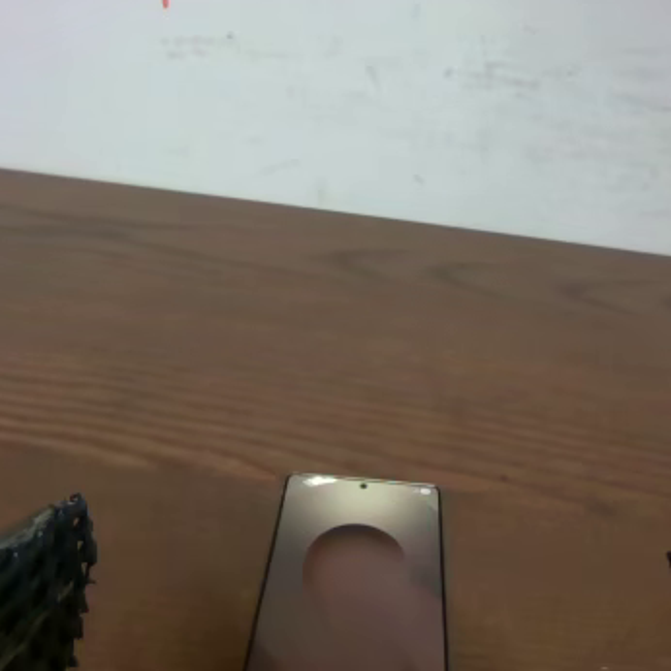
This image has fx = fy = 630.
[request] With respect to the gripper, is the phone located on the left or on the right?
[reply] Left.
[request] What is the projected distance from the fingertips to the phone along the approach direction?
[reply] Approximately 0.112 meters.
